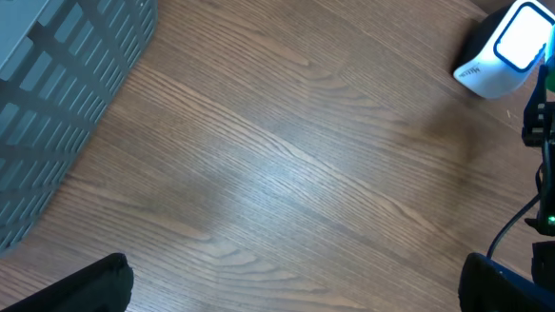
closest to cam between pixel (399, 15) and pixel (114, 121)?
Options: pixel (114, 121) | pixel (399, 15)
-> pixel (114, 121)
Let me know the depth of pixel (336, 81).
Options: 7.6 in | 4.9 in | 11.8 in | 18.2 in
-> 18.2 in
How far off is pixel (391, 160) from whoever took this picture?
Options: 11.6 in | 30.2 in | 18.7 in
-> 18.7 in
